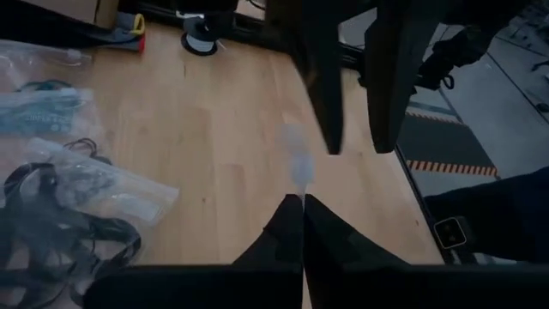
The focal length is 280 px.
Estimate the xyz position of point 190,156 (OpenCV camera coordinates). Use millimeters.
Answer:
(-120, 0, 387)

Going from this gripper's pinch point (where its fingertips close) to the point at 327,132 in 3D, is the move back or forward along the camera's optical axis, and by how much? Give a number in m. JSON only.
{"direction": "forward", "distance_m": 0.027}

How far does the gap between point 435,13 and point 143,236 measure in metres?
0.328

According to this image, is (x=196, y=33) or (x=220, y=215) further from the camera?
(x=196, y=33)

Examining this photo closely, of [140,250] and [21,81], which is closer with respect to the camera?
[140,250]

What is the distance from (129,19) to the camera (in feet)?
1.468

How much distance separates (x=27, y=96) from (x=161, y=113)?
0.151m

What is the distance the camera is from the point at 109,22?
16.02 inches

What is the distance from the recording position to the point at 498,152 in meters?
2.297

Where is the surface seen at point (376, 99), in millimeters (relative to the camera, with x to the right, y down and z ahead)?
(51, -29, 141)

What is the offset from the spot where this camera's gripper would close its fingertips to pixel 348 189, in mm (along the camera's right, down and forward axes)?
(111, 35, 357)

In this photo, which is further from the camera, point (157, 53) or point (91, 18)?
point (157, 53)

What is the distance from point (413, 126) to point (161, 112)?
1961mm

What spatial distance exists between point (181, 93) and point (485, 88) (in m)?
3.563

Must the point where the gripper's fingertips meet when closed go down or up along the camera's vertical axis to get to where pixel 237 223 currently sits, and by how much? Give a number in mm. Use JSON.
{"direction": "down", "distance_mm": 67}

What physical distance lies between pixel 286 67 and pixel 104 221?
17.26 inches

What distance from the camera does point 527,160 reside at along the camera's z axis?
95.55 inches

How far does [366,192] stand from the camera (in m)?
0.477

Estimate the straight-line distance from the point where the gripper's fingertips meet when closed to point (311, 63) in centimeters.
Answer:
6.5

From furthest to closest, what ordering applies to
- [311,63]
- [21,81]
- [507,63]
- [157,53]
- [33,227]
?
[507,63]
[157,53]
[21,81]
[33,227]
[311,63]

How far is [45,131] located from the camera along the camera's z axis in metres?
0.324

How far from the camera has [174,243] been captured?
12.53 inches

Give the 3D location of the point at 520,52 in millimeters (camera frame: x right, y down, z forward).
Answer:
(3793, -1617, 4271)

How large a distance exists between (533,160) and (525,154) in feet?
0.294

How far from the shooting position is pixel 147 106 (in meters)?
0.406

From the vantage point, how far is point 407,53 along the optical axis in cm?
12.3

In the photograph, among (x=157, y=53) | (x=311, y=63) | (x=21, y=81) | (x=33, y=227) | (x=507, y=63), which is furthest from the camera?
(x=507, y=63)
